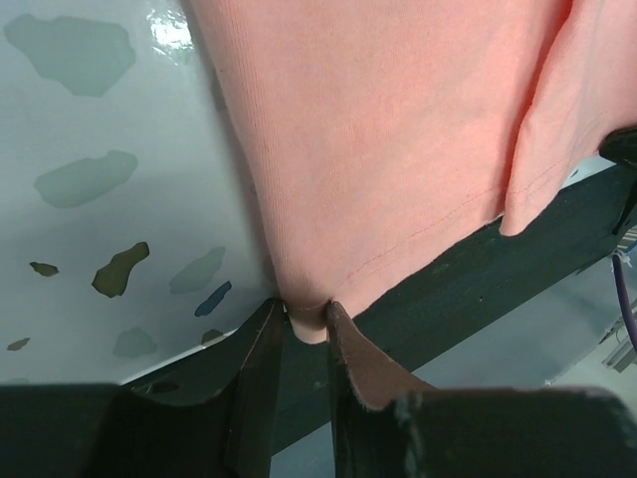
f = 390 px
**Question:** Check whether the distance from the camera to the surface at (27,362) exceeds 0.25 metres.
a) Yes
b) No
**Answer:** b) No

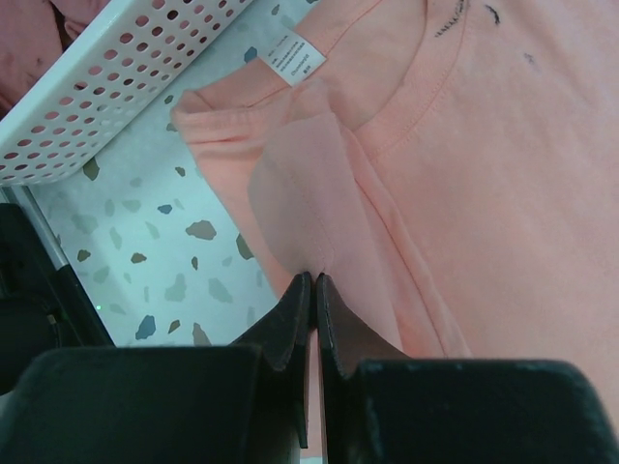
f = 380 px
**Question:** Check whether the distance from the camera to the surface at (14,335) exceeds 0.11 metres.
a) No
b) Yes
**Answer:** b) Yes

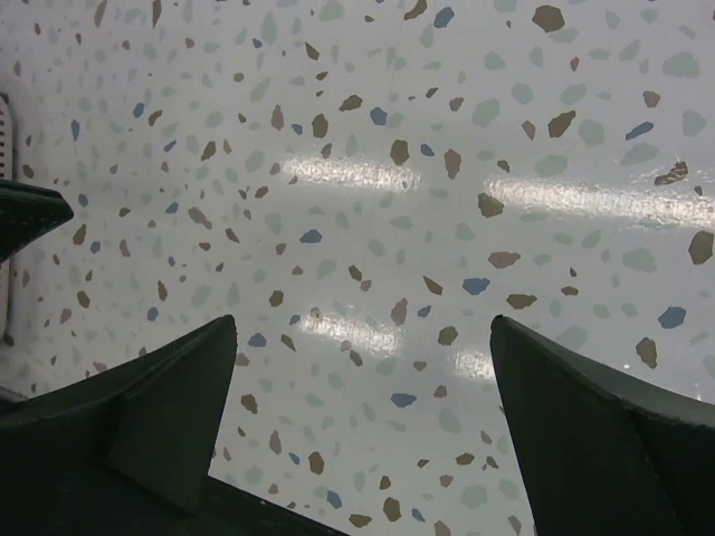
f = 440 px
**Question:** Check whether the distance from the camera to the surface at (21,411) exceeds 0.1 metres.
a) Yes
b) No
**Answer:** b) No

